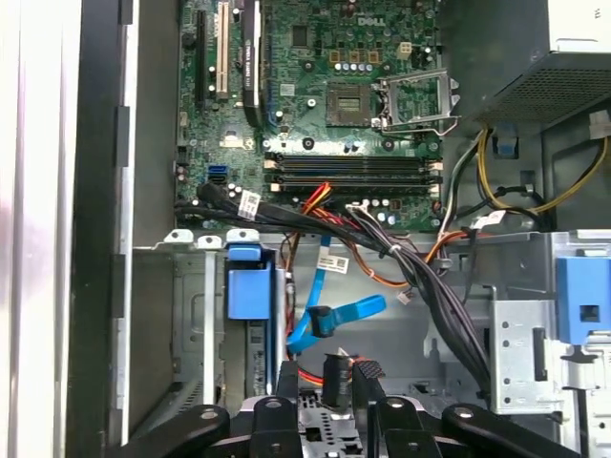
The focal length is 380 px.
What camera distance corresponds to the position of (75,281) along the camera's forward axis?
0.181 metres

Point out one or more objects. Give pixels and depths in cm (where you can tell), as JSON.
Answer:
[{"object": "blue cable", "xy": [329, 320]}, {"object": "black plug", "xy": [334, 366], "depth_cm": 18.1}]

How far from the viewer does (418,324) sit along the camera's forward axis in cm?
36.1

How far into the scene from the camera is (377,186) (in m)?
0.330

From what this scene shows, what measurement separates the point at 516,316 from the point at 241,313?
0.148 meters

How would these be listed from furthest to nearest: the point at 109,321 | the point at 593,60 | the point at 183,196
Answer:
the point at 183,196
the point at 593,60
the point at 109,321

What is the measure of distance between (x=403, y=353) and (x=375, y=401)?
0.256 m

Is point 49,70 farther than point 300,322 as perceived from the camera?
Yes

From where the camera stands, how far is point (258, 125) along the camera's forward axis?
1.047 ft

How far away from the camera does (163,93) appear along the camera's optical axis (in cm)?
29.9

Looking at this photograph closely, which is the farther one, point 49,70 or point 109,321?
point 49,70

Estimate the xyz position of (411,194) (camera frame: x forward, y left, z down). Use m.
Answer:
(0.346, -0.099, -0.036)

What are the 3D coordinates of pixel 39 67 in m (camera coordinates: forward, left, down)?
(0.362, 0.254, -0.160)

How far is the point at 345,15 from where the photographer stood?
1.182ft

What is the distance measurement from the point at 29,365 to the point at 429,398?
1.201 ft

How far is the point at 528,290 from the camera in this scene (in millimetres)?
224

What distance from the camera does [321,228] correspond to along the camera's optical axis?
28.1 cm

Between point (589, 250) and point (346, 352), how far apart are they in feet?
0.715
